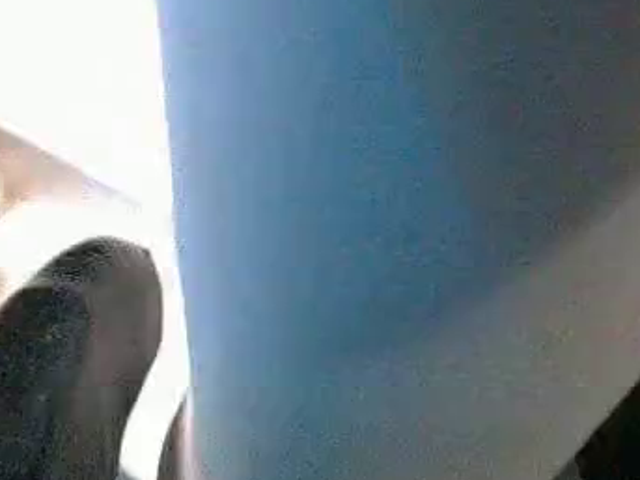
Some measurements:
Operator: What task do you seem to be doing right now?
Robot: The task isn't clear, because a blurry blue and grey surface fills most of the view.
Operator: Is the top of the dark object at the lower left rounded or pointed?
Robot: The top of the dark object at the lower left is rounded.
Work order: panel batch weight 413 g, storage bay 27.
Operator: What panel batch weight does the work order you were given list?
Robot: The work order lists a panel batch weight of 413 g.
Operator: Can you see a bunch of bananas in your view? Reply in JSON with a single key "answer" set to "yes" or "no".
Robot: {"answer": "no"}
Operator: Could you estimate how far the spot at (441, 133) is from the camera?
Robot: Around 1.9 inches.
